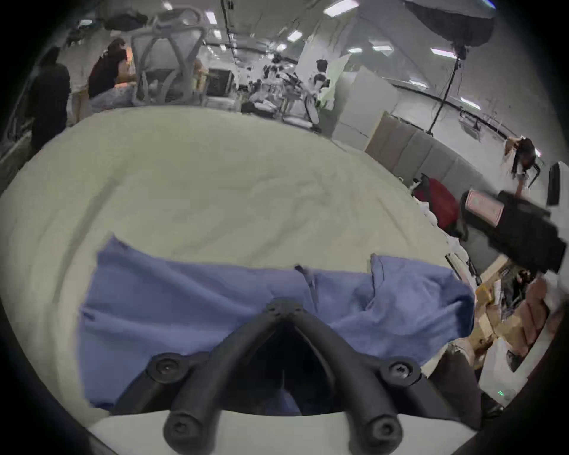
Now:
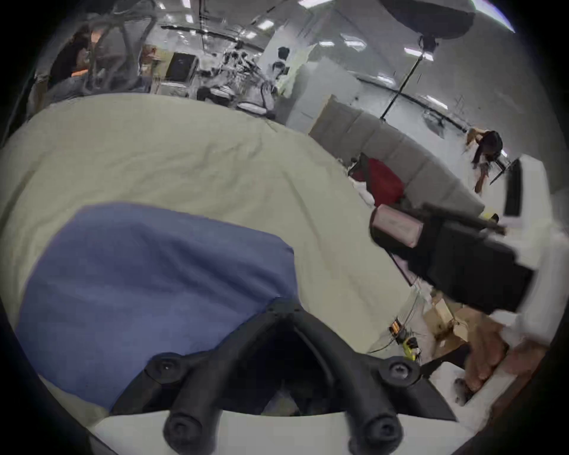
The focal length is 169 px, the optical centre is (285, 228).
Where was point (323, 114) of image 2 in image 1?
[378, 131]
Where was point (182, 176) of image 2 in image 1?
[323, 205]
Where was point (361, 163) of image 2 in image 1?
[423, 183]
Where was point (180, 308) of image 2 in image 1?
[390, 313]
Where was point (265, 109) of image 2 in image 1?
[311, 123]
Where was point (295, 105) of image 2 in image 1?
[339, 118]
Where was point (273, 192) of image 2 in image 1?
[381, 218]
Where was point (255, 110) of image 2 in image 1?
[302, 124]
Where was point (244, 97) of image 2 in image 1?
[287, 111]
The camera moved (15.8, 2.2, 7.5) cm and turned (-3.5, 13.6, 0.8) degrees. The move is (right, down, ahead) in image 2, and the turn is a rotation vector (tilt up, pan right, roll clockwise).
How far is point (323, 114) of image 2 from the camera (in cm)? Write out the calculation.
In image 1: (378, 131)
Lens distortion: too large to triangulate
Depth by eye ≈ 97.7 cm
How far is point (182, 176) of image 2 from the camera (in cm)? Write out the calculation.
In image 1: (323, 205)
Lens distortion: too large to triangulate
Depth by eye ≈ 22.7 cm
